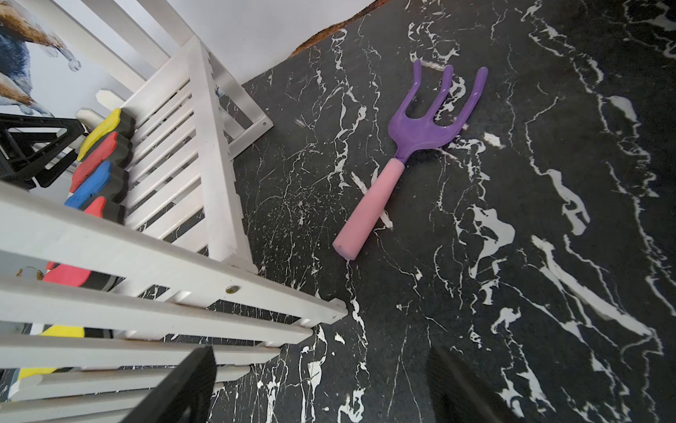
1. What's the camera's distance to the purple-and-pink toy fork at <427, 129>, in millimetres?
279 mm
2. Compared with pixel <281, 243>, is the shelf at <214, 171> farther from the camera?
No
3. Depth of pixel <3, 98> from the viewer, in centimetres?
52 cm
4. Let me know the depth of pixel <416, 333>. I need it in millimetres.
221 mm
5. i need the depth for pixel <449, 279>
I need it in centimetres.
23 cm
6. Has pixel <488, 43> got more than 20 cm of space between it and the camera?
Yes
